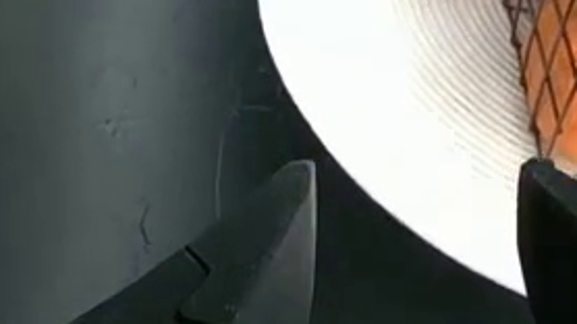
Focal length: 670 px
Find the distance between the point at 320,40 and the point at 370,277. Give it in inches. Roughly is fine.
5 inches

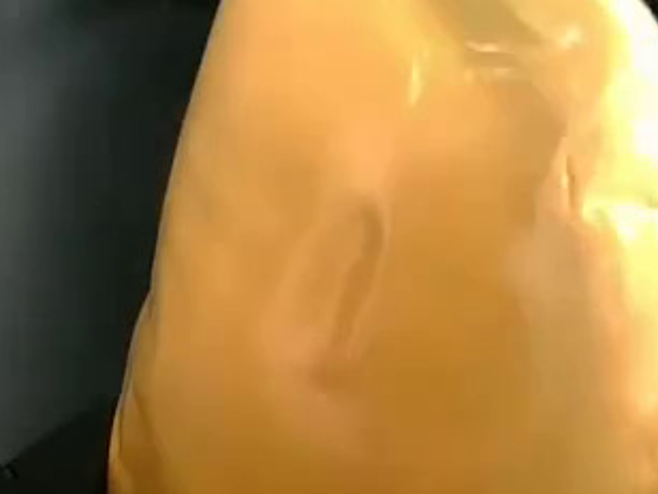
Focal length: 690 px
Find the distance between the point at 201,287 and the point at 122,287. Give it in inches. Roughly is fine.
12 inches

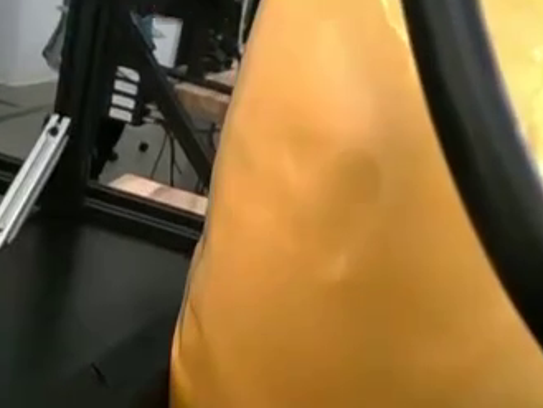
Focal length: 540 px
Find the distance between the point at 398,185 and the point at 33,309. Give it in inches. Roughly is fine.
17 inches

